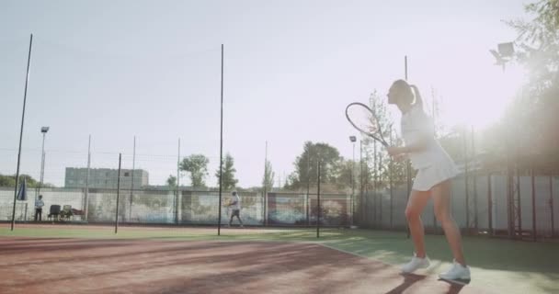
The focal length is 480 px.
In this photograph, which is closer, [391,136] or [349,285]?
[349,285]

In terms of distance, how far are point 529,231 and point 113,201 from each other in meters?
18.9

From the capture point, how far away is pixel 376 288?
3965mm

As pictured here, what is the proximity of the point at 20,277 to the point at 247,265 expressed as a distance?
2330mm

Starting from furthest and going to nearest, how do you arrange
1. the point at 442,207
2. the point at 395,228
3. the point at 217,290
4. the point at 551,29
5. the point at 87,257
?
the point at 395,228, the point at 551,29, the point at 87,257, the point at 442,207, the point at 217,290

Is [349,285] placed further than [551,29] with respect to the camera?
No

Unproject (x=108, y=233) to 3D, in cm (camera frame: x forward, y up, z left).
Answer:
(1347, -244, 481)

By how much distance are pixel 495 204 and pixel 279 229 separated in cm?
1019

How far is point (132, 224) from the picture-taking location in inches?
926

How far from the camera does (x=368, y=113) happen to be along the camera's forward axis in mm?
6523

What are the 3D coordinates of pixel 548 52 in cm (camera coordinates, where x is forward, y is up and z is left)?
(1308, 257, -732)

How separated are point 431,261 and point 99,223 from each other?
802 inches

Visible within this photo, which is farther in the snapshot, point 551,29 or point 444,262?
point 551,29

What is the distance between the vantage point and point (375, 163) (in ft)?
76.3

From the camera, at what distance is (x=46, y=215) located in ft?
79.9

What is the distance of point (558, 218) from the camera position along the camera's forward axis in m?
13.6

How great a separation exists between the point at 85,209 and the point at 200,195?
575 cm

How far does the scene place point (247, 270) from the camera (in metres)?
5.00

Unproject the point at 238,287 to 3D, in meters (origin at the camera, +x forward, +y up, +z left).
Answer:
(3.89, -1.14, 0.33)

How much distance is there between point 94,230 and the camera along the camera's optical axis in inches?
635

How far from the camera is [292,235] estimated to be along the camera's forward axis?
14844 millimetres

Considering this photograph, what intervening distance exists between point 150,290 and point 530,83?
1253cm

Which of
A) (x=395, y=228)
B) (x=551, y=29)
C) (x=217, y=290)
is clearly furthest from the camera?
(x=395, y=228)
